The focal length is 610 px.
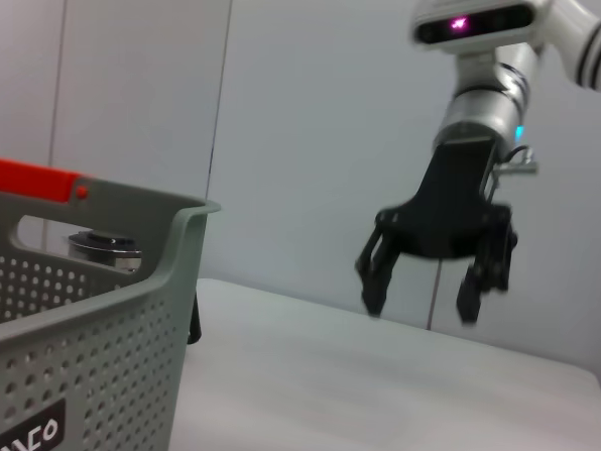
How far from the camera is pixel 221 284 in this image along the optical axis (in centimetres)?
97.6

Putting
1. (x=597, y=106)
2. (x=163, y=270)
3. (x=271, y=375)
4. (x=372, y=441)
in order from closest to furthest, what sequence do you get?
(x=163, y=270)
(x=372, y=441)
(x=271, y=375)
(x=597, y=106)

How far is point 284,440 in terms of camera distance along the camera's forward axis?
1.657 ft

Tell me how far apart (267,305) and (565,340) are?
16.14 inches

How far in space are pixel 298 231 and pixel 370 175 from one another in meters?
0.143

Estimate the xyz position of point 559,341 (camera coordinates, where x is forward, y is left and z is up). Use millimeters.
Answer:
(842, -350, -157)

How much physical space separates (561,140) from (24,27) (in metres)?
0.654

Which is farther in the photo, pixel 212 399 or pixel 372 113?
pixel 372 113

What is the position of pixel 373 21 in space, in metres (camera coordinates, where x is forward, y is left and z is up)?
(0.896, -0.106, 0.295)

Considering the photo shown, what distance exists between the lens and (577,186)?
820 mm

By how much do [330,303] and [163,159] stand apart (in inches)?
12.99

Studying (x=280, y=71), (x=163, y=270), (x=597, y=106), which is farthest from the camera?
(x=280, y=71)

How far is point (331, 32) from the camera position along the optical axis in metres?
0.918

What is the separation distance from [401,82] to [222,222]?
0.358 m

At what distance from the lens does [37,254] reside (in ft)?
1.510

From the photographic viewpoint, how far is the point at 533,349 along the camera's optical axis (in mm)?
853

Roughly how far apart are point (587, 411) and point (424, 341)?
0.219 metres

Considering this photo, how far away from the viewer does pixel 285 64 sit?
0.945 m

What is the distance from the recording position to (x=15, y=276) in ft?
1.522

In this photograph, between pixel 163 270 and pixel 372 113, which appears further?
pixel 372 113

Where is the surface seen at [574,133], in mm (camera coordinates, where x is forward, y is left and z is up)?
(817, -359, 121)

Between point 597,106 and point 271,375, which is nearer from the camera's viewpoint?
point 271,375

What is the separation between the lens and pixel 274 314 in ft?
2.794
